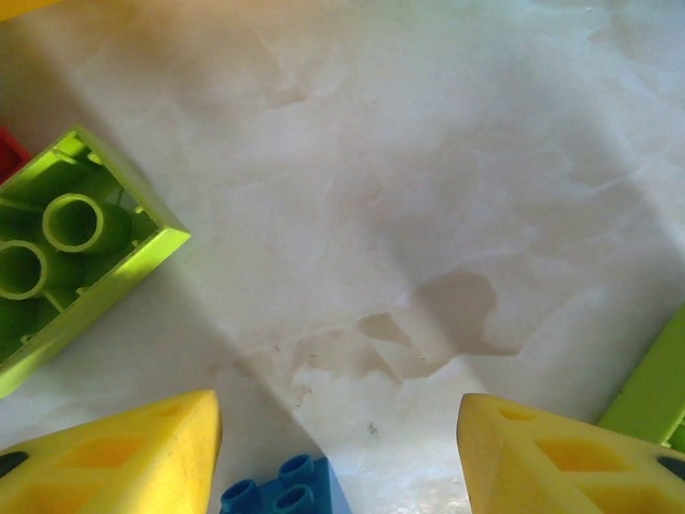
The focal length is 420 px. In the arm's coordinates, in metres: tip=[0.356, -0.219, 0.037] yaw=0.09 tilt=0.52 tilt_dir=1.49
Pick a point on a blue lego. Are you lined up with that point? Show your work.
Blue lego: at (305, 487)
Going straight down, the gripper lands at: (330, 388)
Error right in the image ≈ -0.007 m
Error up in the image ≈ -0.020 m
Image right, in the arm's axes = (cos(yaw), sin(yaw)) = (cos(0.09), sin(0.09)) = (0.996, 0.090)
Image up, in the arm's axes = (-sin(yaw), cos(yaw)) = (-0.090, 0.996)
Move = error right × image right + error up × image up = -0.007 × (0.996, 0.090) + (-0.020) × (-0.090, 0.996) = (-0.005, -0.021) m
New position = tip + move = (0.356, -0.219) + (-0.005, -0.021) = (0.351, -0.240) m
Distance to move = √((-0.005)² + (-0.021)²) = 0.022 m
Lined up (within 0.02 m)? 0.022 ≥ 0.02, so no
